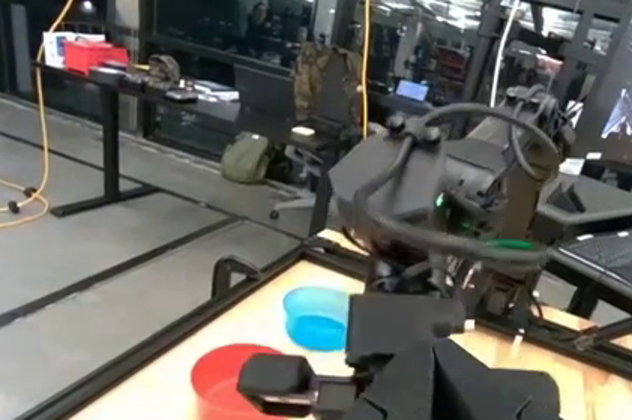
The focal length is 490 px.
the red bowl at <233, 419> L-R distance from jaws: left by 16 cm
